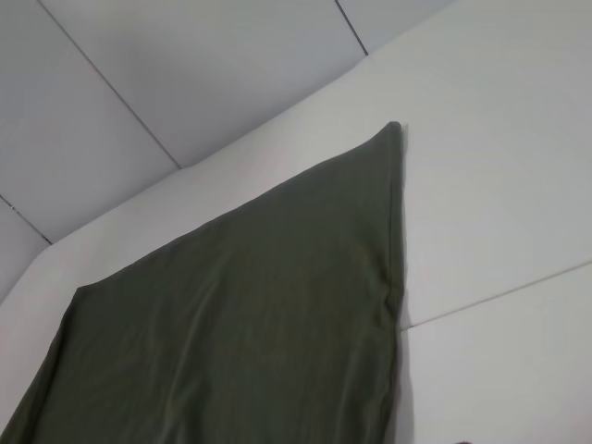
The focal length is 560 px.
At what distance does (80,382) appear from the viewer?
608mm

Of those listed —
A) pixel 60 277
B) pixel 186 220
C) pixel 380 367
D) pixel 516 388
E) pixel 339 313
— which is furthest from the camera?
pixel 60 277

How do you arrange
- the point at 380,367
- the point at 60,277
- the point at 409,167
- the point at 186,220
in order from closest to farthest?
1. the point at 380,367
2. the point at 409,167
3. the point at 186,220
4. the point at 60,277

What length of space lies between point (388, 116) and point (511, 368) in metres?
0.41

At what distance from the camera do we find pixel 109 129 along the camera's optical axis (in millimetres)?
1005

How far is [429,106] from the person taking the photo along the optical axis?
2.053ft

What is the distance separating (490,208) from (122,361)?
39.8 cm

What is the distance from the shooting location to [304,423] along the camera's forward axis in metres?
0.37

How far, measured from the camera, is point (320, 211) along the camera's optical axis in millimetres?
583

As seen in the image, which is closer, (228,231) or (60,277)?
(228,231)

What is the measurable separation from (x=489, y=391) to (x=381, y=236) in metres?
0.19

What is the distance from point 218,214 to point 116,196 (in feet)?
1.41

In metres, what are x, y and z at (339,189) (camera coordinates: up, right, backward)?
(0.038, 0.040, -0.597)

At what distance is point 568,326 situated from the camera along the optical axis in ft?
1.02

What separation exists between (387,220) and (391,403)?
0.19 m

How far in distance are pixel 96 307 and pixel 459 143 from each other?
0.51 m

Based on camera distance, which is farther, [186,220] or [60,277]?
[60,277]

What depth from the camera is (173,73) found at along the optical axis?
92.0 centimetres

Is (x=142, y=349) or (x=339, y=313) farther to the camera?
(x=142, y=349)

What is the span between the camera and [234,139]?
0.98 m

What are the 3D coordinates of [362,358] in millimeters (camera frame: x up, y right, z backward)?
(-91, 41, -382)

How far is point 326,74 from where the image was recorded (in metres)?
0.90

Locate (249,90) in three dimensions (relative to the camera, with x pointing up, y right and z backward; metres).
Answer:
(0.222, -0.085, -0.922)
